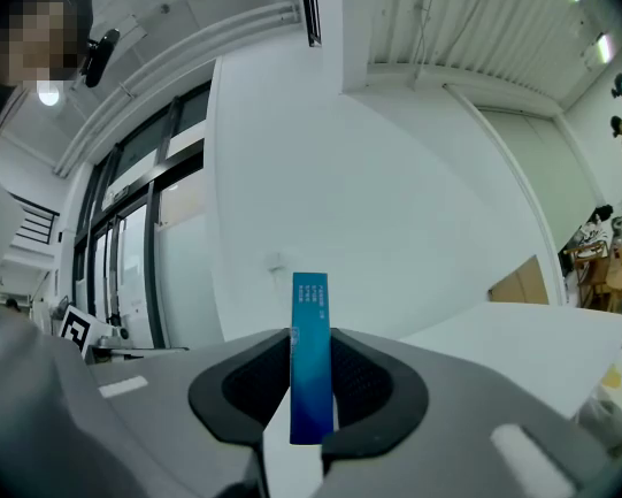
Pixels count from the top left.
**Question:** The spot at pixel (x=423, y=228) further away than the bandage box at (x=309, y=312)?
1: No 2: Yes
**Answer:** 2

**Question:** Estimate the camera's range to the spot at pixel (x=335, y=94).
1: 232 cm 2: 112 cm
**Answer:** 2

**Question:** In the actual world, the spot at pixel (x=265, y=138) is how far from the spot at pixel (x=179, y=173)?
1: 234 cm 2: 120 cm
**Answer:** 2

**Question:** the spot at pixel (x=265, y=138) further from lens than the spot at pixel (x=360, y=214)
1: Yes 2: No
**Answer:** 1

